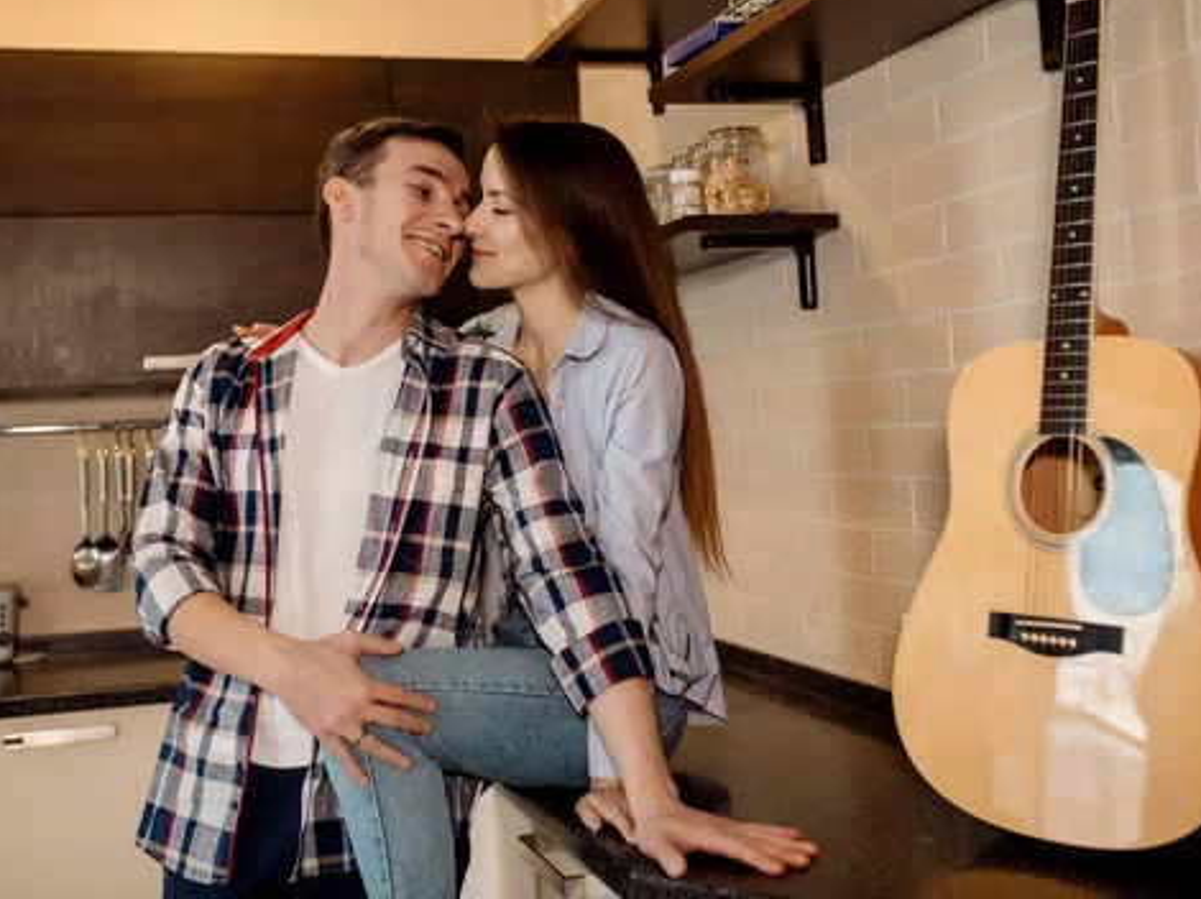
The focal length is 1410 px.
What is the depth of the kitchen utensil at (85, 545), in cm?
334.5
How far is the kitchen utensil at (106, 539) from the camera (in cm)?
335.7
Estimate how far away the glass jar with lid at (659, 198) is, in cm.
234.8
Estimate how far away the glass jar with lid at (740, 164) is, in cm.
227.0
